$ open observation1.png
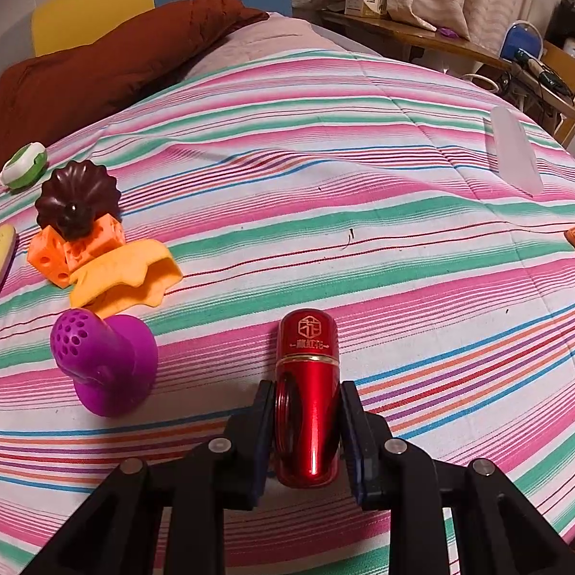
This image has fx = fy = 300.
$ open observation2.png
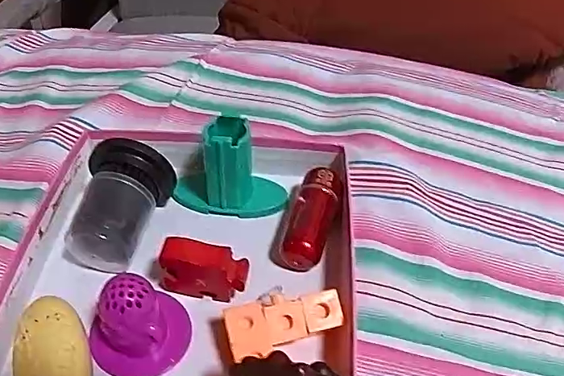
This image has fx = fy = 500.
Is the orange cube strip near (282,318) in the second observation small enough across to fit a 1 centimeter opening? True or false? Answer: False
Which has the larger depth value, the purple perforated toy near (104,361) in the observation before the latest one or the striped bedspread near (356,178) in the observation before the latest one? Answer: The striped bedspread
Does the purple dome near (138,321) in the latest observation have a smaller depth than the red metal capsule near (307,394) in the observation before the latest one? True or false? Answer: False
